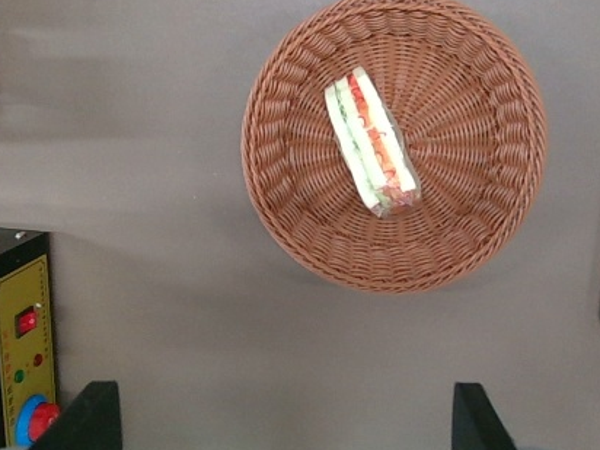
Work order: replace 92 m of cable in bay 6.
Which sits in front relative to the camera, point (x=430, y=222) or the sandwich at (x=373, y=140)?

The sandwich at (x=373, y=140)

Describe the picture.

A wrapped sandwich lies in a round woven basket on a grey surface, with a yellow control box at the left and two dark gripper fingers at the bottom.

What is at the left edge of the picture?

A yellow and black control box

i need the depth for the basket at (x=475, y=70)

54.7 centimetres

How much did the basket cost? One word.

Unknown

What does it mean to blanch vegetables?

Boil briefly, then chill in ice water

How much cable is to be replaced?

92 m

